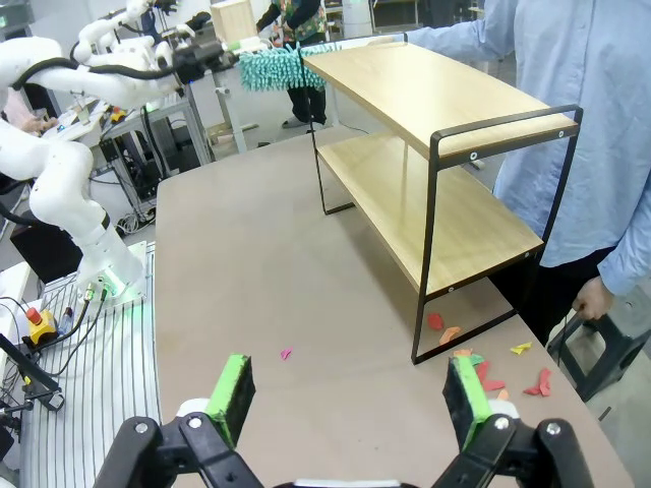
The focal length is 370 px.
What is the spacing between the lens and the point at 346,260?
69.5 cm

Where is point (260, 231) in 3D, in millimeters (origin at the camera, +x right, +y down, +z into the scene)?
(-137, -44, 788)

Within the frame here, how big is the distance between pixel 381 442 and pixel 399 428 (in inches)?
1.24

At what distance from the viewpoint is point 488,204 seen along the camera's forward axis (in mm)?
512

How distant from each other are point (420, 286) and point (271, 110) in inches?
132.89

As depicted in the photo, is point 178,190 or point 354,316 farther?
point 178,190

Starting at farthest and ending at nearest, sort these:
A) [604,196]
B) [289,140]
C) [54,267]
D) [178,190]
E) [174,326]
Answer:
[54,267], [289,140], [178,190], [174,326], [604,196]

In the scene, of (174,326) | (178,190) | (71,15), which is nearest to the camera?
(174,326)

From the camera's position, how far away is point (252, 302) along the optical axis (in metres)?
0.650

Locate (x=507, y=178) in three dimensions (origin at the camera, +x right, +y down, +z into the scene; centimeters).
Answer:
(36.6, -14.7, 66.2)

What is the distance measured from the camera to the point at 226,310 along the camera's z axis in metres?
0.645

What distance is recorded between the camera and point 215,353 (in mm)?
582

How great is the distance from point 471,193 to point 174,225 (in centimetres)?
67.7

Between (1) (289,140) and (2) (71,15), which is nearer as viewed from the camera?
(1) (289,140)

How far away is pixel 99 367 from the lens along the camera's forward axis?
0.731 meters

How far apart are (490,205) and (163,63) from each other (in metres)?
0.761

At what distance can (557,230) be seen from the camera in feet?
1.846

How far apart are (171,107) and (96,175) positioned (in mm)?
729

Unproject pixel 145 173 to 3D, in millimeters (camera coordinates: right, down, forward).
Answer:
(-1238, -545, 2306)

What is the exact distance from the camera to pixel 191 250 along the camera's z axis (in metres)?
0.773

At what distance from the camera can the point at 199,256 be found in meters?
0.755

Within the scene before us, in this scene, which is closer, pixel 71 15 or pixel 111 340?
pixel 111 340

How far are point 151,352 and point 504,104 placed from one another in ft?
2.692
